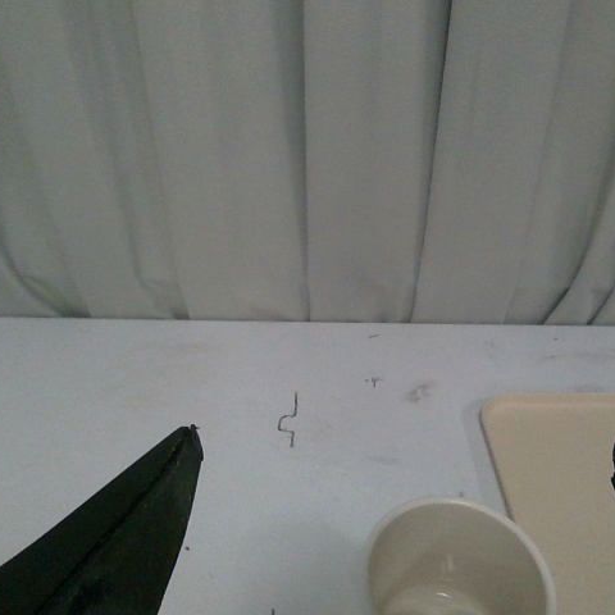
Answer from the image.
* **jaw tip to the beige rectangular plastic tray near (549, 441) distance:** 0.395 meters.
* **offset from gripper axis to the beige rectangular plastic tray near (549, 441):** 0.166 meters right; 0.251 meters down.
